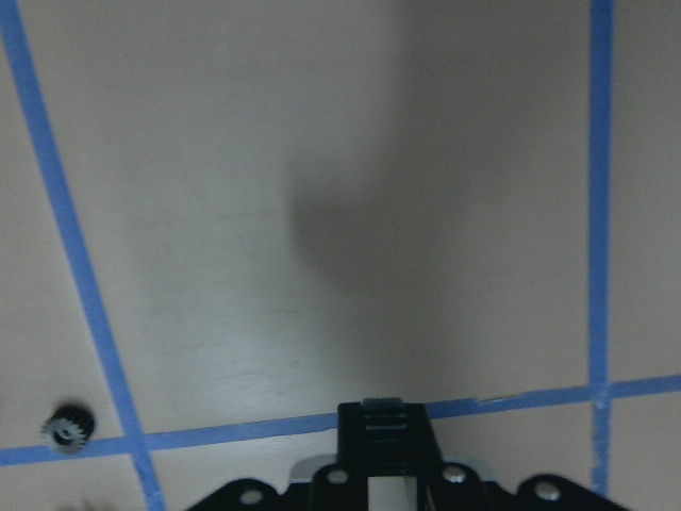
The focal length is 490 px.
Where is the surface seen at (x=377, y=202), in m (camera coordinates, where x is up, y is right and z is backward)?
(0.025, 0.016, -0.226)

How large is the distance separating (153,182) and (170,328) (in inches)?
2.78

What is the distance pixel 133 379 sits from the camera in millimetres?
246

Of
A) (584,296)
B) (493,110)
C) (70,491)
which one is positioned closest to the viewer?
(493,110)

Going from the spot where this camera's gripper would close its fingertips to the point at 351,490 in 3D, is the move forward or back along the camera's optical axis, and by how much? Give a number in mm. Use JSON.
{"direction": "back", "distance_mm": 52}

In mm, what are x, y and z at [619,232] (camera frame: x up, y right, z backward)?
(12, 131, -234)

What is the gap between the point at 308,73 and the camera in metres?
0.210

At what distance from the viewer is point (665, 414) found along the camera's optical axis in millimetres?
263

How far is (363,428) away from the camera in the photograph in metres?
0.140

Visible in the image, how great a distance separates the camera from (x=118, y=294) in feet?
0.768

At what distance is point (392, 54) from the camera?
20.9 cm

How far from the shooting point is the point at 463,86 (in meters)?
0.214

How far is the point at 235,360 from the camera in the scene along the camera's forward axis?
245 millimetres

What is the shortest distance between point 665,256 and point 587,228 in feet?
0.140

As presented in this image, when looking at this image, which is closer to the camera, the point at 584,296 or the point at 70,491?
the point at 584,296

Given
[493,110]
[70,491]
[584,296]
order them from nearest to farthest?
1. [493,110]
2. [584,296]
3. [70,491]

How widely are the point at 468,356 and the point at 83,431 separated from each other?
0.197 m

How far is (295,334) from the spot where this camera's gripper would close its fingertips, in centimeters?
9.2

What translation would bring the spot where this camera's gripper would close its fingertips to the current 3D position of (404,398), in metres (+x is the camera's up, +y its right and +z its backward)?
(-0.015, 0.019, -0.094)

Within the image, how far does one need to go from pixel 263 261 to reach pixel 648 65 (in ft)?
0.628

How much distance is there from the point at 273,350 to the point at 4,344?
13.0 centimetres

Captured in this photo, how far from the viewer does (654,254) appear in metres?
0.238

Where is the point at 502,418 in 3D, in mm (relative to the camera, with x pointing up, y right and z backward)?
(-85, 84, -260)

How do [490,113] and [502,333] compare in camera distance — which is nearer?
[490,113]

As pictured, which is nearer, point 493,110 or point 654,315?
point 493,110

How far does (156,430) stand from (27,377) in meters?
0.068

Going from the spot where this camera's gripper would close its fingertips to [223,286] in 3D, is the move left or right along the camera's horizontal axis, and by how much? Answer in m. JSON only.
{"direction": "left", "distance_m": 0.069}
